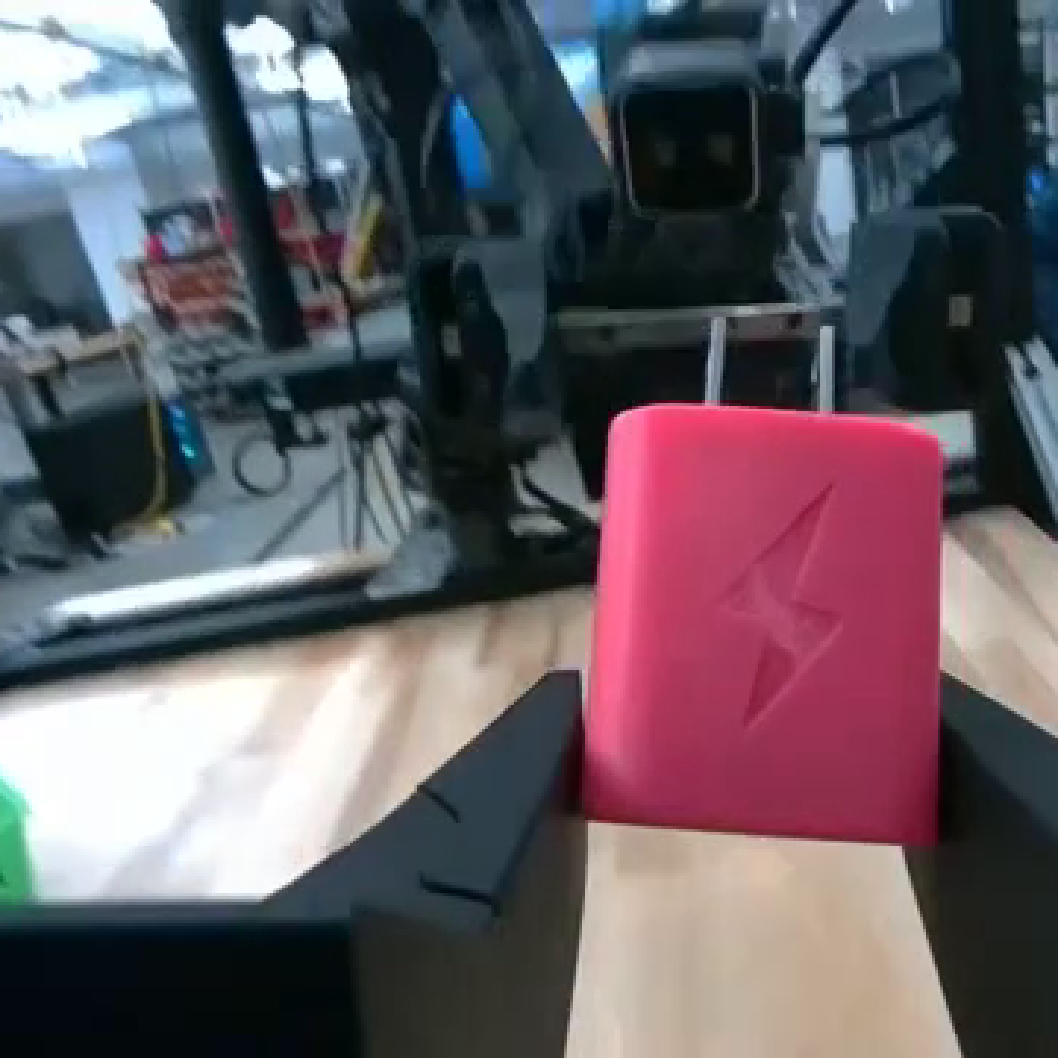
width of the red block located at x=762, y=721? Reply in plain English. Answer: Probably around 1.2 inches.
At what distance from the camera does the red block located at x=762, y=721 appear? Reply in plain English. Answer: The depth is 3.2 inches.
